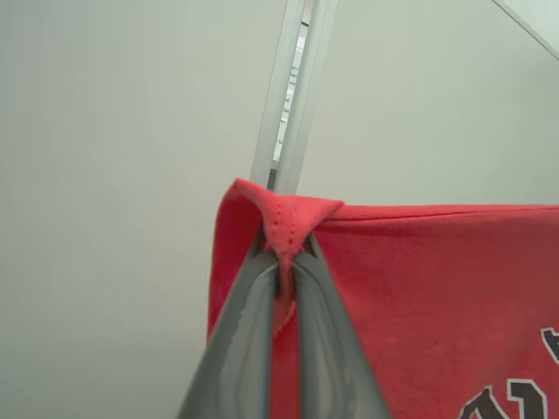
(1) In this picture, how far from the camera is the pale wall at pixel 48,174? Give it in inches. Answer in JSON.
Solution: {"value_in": 12.9}
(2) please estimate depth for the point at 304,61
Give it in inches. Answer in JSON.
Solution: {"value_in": 17.8}
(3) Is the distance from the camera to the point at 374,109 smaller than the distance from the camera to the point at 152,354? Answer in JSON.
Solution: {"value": false}
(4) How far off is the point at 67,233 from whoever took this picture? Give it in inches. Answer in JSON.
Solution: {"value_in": 13.5}
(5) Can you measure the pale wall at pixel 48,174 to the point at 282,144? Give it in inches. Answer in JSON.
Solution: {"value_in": 12.6}
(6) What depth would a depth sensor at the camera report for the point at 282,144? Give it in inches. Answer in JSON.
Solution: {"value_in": 18.2}
